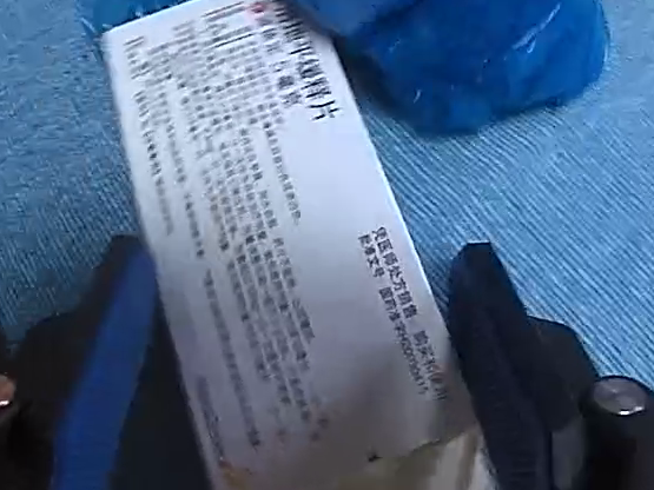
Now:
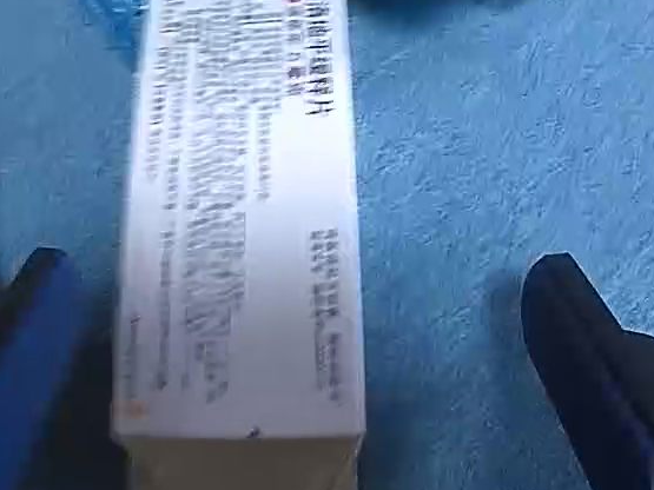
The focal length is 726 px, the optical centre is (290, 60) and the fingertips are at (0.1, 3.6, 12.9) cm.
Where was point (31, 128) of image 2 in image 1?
[31, 159]
